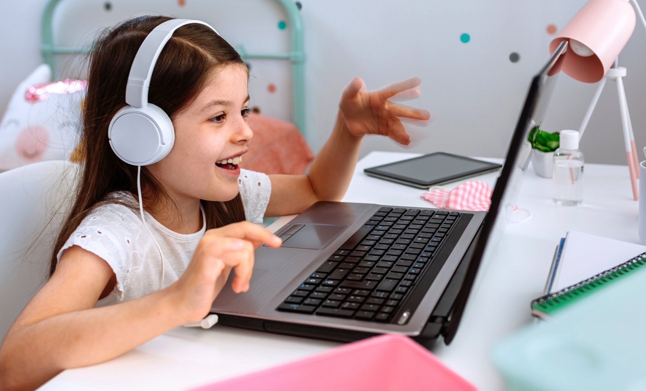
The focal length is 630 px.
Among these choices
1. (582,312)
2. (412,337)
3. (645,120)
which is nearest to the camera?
(582,312)

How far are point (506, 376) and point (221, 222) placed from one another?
0.81 meters

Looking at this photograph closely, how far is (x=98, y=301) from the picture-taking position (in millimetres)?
888

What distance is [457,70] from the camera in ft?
6.16

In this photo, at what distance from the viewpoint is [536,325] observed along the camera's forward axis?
32 cm

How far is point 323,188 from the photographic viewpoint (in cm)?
117

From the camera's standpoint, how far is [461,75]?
1.88 metres

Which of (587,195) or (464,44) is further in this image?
(464,44)

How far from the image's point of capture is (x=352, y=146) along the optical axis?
1143 millimetres

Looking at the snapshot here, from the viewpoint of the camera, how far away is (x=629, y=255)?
2.30ft

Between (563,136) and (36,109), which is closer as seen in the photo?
(563,136)

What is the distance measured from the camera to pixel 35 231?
935 mm

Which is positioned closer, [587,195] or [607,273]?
[607,273]

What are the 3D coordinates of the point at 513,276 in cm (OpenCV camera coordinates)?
(23, 10, 75)

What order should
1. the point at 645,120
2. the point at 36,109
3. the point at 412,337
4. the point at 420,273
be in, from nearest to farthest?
the point at 412,337
the point at 420,273
the point at 645,120
the point at 36,109

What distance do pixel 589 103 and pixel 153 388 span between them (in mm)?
1529

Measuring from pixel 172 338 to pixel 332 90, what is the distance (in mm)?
1495

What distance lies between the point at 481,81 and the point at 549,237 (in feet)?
3.50

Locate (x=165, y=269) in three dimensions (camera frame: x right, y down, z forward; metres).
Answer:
(-0.23, 0.11, 0.93)

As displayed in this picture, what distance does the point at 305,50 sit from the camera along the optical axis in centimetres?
205

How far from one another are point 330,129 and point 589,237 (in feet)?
4.55

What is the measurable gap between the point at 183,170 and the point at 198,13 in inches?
55.4

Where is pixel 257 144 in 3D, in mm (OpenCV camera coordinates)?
(-198, -154, 1924)
